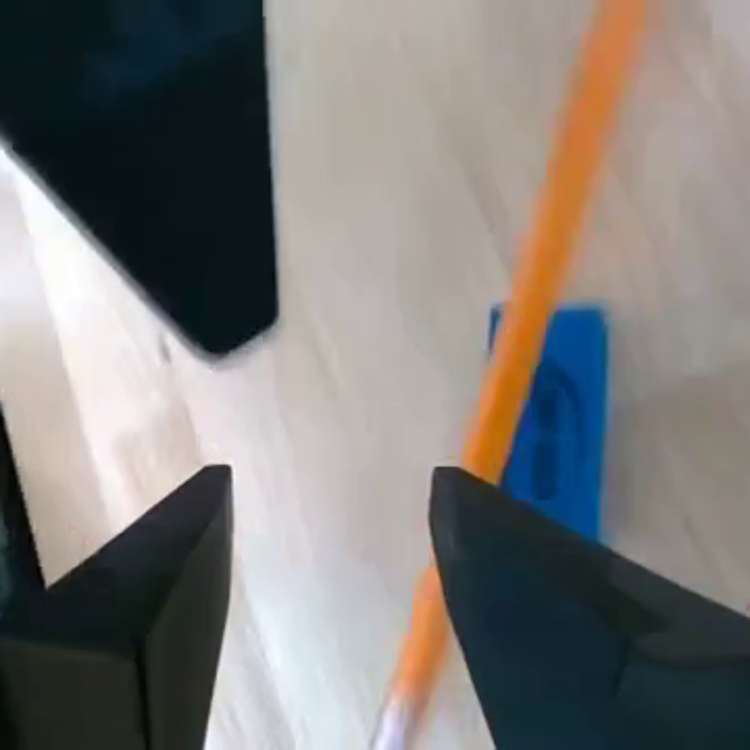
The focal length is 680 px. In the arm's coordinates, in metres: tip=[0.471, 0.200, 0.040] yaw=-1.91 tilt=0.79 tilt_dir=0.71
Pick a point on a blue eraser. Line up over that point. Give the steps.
Blue eraser: at (571, 426)
Where the gripper would land: (469, 459)
Offset right in the picture ≈ 0.022 m
Offset up in the picture ≈ 0.009 m
Picture right, in the arm's axes = (cos(yaw), sin(yaw)) = (cos(-1.91), sin(-1.91)) = (-0.333, -0.943)
Picture up, in the arm's axes = (-sin(yaw), cos(yaw)) = (0.943, -0.333)
Move = offset right · picture right + offset up · picture up = 0.022 · (-0.333, -0.943) + 0.009 · (0.943, -0.333) = (0.001, -0.024) m
Target = tip + move = (0.471, 0.200) + (0.001, -0.024) = (0.472, 0.176) m
Distance to move = √(0.001² + (-0.024)²) = 0.024 m
Already lined up (within 0.02 m)? 0.024 ≥ 0.02, so no
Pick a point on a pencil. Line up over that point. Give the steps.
Pencil: at (548, 246)
Where the gripper would land: (469, 459)
Offset right in the picture ≈ 0.018 m
Offset up in the picture ≈ 0.042 m
Picture right, in the arm's axes = (cos(yaw), sin(yaw)) = (cos(-1.91), sin(-1.91)) = (-0.333, -0.943)
Picture up, in the arm's axes = (-sin(yaw), cos(yaw)) = (0.943, -0.333)
Move = offset right · picture right + offset up · picture up = 0.018 · (-0.333, -0.943) + 0.042 · (0.943, -0.333) = (0.034, -0.031) m
Target = tip + move = (0.471, 0.200) + (0.034, -0.031) = (0.505, 0.169) m
Distance to move = √(0.034² + (-0.031)²) = 0.046 m
Already lined up (within 0.02 m)? 0.046 ≥ 0.02, so no
